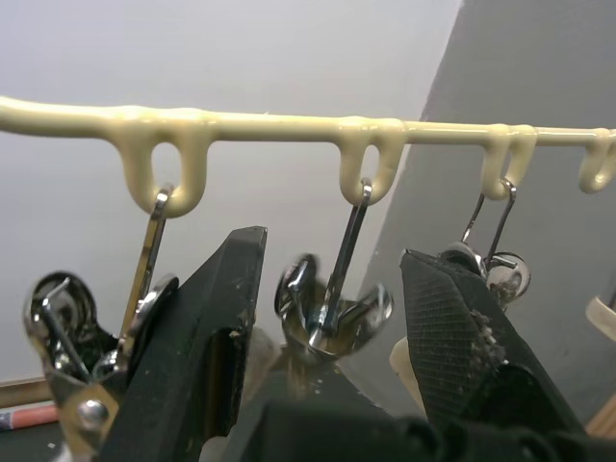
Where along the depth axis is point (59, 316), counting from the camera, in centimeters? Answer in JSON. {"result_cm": 8.4}
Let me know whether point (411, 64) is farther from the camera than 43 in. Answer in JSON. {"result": false}
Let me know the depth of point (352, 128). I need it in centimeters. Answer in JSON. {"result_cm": 10.6}
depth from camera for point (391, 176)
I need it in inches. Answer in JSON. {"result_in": 4.7}
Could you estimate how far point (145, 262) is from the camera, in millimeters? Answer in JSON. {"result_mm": 101}
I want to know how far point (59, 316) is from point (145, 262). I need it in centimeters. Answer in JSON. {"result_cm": 2.4}
